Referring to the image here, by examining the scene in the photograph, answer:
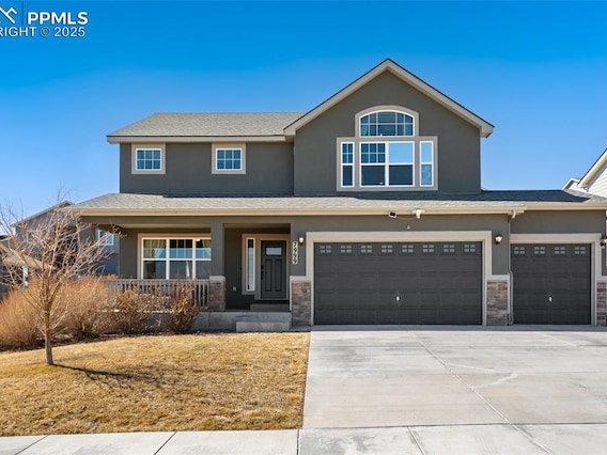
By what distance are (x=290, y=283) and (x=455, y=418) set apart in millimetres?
8337

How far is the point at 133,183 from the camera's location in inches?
656

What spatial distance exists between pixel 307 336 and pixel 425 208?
16.9 ft

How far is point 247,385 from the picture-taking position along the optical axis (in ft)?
24.3

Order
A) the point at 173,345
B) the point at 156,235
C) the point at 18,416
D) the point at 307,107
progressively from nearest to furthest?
the point at 18,416 < the point at 173,345 < the point at 156,235 < the point at 307,107

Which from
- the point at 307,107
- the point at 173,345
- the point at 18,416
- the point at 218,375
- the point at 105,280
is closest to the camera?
the point at 18,416

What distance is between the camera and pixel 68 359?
909 cm

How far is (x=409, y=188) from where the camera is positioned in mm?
15482

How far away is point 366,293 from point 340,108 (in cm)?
622

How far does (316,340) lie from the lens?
449 inches

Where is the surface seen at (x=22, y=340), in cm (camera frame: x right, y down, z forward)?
(-711, 286, 1159)

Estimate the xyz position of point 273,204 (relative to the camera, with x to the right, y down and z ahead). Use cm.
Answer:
(-95, -71, 1431)

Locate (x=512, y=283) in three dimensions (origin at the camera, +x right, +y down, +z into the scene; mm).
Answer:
(6421, 1724, 14311)

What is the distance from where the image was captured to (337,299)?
14.1 m

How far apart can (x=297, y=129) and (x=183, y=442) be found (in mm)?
11838

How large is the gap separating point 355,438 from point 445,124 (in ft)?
40.5

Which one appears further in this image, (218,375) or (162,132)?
(162,132)

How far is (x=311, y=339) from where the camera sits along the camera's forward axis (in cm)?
1154

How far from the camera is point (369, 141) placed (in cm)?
1551

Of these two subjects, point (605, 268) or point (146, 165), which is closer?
point (605, 268)

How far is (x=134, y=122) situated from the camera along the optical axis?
17925mm

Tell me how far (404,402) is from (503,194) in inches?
423
